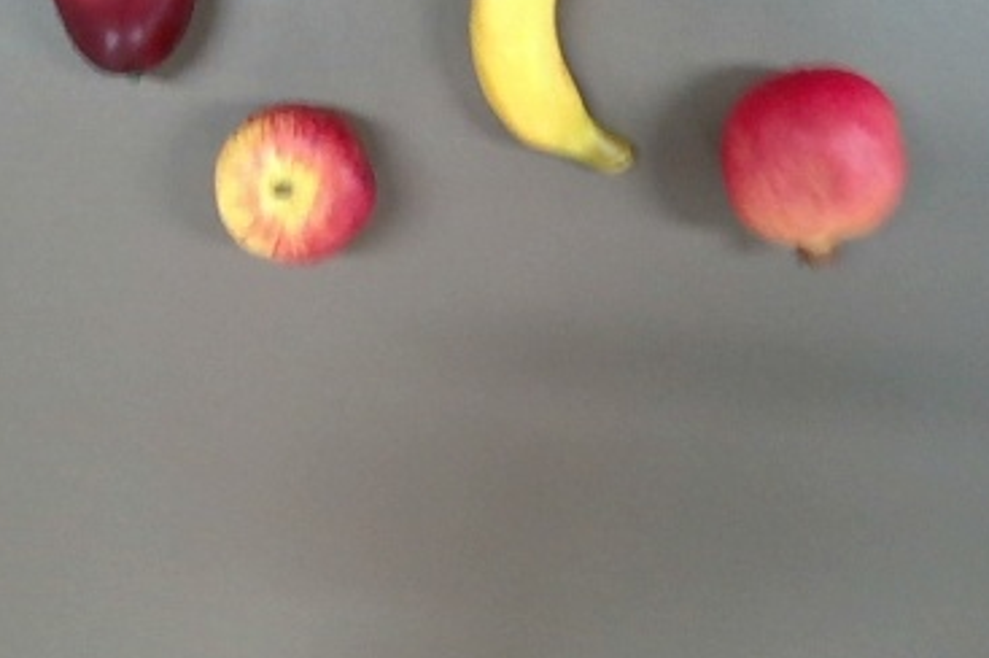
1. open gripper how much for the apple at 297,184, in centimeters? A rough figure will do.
7
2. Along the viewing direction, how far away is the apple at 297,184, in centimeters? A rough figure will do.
45
